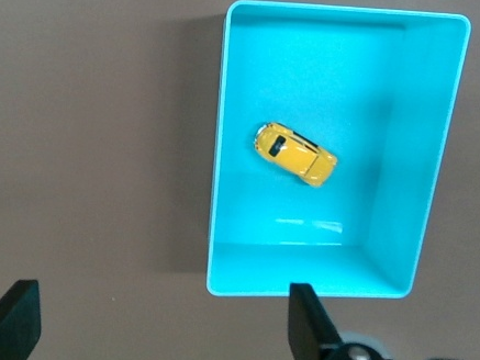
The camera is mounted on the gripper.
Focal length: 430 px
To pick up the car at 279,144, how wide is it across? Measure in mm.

~45 mm

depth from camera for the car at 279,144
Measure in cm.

~50.1 cm

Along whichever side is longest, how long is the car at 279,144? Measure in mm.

~104 mm

